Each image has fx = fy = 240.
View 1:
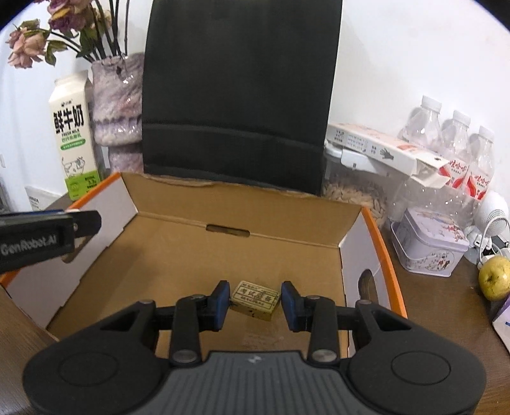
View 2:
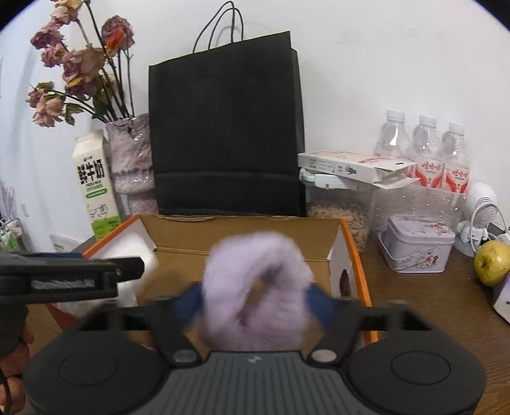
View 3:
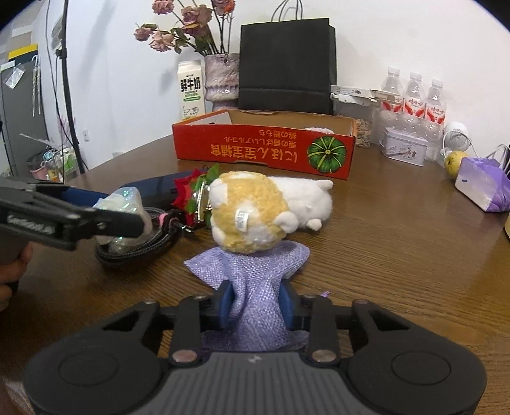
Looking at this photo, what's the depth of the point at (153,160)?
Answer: 46.3 centimetres from the camera.
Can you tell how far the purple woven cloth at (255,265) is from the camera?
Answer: Its depth is about 14.6 centimetres.
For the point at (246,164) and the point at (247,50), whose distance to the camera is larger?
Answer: The point at (247,50), I'd say.
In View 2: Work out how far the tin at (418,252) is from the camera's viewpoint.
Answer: Close to 27.9 centimetres.
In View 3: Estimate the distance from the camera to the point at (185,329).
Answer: That's 7.0 centimetres.
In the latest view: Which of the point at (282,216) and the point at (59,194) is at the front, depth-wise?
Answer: The point at (282,216) is closer.
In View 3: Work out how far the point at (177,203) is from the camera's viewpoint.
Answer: It's roughly 23.3 centimetres from the lens.
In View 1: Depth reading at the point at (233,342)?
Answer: The point at (233,342) sits about 19.1 centimetres away.
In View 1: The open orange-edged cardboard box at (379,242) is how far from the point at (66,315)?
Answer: Approximately 32.8 centimetres.
